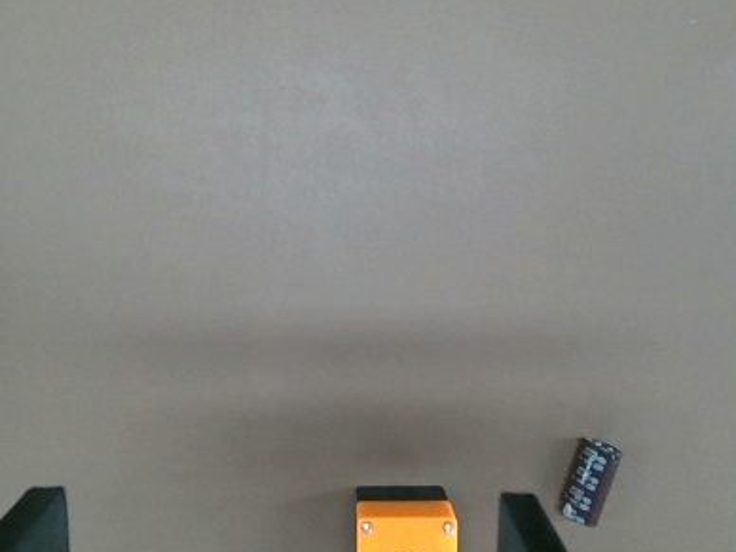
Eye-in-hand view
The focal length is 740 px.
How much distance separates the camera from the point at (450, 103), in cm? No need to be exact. 57 cm
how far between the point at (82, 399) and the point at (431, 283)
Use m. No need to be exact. 0.29 m
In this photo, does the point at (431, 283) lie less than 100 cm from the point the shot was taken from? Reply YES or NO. YES
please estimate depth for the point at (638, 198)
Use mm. 582 mm
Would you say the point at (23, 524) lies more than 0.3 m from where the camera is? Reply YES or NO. NO
